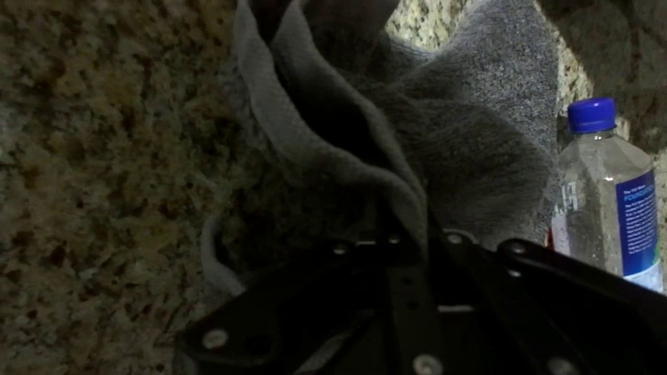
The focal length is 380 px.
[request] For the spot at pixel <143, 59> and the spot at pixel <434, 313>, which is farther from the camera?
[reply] The spot at pixel <143, 59>.
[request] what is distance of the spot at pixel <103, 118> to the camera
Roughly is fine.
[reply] 0.18 meters.
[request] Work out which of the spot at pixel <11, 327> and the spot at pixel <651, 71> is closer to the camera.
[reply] The spot at pixel <11, 327>.
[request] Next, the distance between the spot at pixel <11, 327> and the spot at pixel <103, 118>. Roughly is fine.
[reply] 0.10 meters.
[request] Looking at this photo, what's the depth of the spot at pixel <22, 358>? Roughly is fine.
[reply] 0.18 meters.
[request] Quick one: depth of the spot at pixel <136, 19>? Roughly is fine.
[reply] 0.18 meters.
